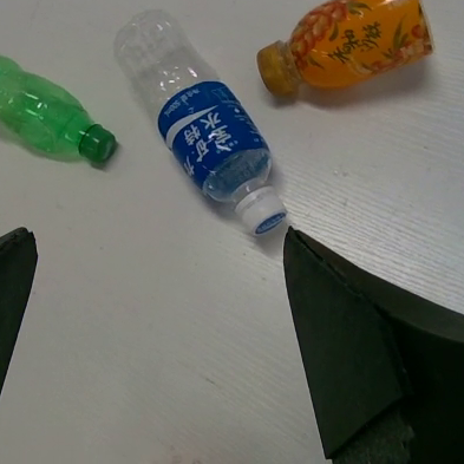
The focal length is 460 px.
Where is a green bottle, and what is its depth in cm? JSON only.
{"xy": [30, 104], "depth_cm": 41.3}
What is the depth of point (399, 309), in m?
0.083
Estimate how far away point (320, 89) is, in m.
0.372
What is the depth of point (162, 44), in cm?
37.3
